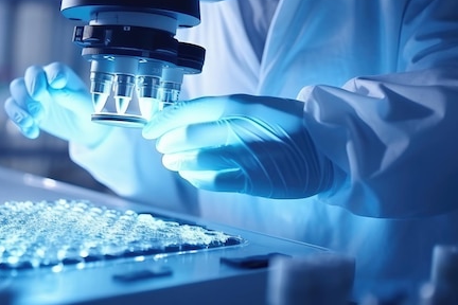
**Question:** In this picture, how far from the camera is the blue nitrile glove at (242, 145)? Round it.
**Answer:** roughly 34 in

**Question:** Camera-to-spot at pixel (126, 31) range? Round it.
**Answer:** roughly 31 in

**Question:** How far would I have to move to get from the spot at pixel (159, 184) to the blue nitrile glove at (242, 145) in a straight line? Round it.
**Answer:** roughly 10 in

